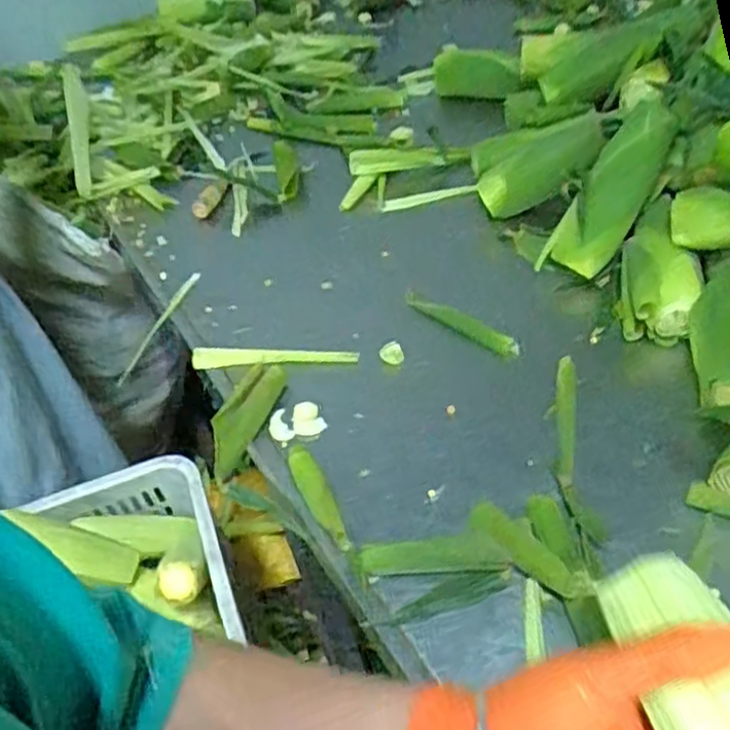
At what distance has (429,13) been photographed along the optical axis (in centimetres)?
147.9

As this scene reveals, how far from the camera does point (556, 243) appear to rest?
34.93 inches

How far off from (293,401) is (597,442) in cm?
31.1

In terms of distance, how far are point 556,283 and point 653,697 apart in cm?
61.3

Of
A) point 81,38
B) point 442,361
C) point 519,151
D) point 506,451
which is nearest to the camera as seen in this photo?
point 506,451

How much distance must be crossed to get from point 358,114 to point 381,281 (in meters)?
0.446

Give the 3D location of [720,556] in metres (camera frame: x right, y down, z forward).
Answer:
(0.293, 0.158, 0.623)

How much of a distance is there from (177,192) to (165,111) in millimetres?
281

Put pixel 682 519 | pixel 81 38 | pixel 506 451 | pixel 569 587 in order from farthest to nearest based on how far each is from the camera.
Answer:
pixel 81 38, pixel 506 451, pixel 682 519, pixel 569 587

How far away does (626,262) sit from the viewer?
0.841 metres

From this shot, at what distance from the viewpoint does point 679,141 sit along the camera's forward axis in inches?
32.92

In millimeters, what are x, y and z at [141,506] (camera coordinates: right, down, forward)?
(-305, 193, 1030)

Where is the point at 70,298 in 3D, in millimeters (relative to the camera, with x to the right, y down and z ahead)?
(-460, -103, 1180)

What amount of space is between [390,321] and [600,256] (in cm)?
24.9

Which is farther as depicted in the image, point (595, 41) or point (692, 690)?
point (595, 41)

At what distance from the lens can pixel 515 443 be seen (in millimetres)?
729

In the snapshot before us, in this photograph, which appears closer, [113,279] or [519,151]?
[519,151]

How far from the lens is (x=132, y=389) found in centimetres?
139.4

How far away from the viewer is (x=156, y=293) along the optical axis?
1.111 meters

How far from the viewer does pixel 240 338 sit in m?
0.947

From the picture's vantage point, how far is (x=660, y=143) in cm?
83.2

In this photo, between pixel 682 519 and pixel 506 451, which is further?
pixel 506 451

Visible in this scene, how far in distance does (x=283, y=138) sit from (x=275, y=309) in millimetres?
413
